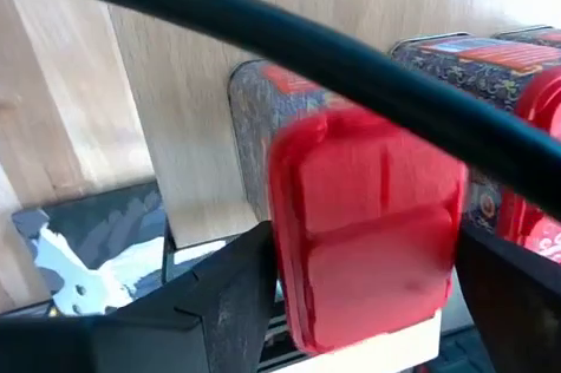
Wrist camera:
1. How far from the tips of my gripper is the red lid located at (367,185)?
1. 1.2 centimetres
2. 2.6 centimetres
2. 2.6 centimetres
